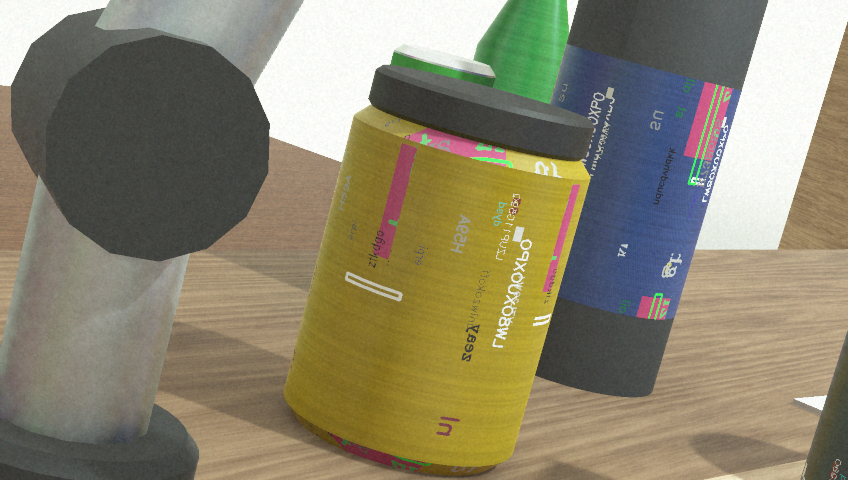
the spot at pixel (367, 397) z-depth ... 52.2 cm
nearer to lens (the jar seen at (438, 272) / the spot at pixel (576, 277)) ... the jar seen at (438, 272)
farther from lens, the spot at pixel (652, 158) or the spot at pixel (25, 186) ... the spot at pixel (25, 186)
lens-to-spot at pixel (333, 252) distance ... 53.5 cm
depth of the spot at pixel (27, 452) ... 36.0 cm
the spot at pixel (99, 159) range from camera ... 34.8 cm
